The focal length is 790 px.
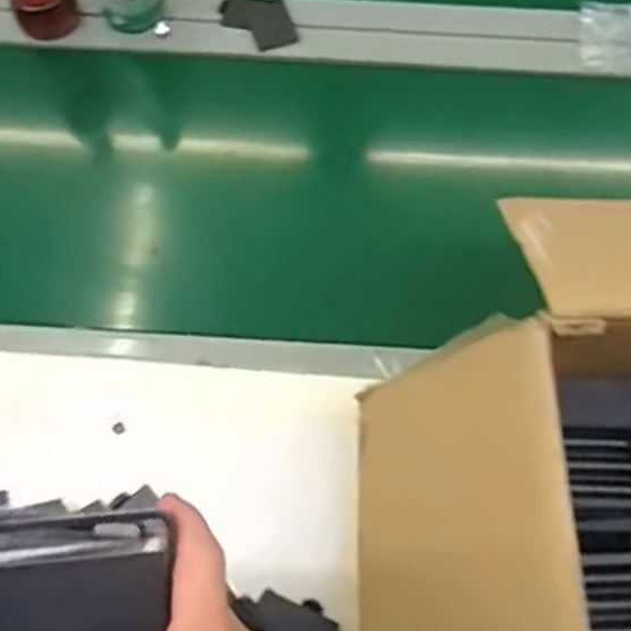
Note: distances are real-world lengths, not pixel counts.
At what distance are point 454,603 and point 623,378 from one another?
7.09 inches

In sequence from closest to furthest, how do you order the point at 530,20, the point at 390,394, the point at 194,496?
the point at 390,394
the point at 194,496
the point at 530,20

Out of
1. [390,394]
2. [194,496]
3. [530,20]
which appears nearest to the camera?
[390,394]

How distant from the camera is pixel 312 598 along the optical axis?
1.944 ft

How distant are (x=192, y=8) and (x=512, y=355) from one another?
0.57 metres

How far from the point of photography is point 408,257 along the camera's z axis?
2.05 metres

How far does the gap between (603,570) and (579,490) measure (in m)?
0.05

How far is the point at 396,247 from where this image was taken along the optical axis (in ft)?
6.89

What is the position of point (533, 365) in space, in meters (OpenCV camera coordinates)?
(0.115, 0.025, 0.416)

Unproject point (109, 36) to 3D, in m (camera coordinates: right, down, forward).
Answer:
(-0.215, -0.292, 0.799)

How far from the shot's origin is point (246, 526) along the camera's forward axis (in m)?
0.67

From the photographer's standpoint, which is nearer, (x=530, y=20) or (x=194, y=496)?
(x=194, y=496)

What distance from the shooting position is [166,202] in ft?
8.41

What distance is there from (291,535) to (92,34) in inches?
20.94

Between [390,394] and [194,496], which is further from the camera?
[194,496]

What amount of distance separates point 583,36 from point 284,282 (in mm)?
1548

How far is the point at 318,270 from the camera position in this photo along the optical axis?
2.19 metres

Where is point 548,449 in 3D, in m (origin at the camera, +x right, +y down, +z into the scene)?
(0.118, 0.066, 0.407)

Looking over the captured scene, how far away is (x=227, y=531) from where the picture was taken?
2.177ft

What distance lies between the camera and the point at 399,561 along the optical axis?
1.582 ft

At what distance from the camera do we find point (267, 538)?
0.67 metres

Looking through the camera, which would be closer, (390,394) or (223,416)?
(390,394)

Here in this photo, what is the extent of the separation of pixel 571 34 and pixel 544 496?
0.55 m
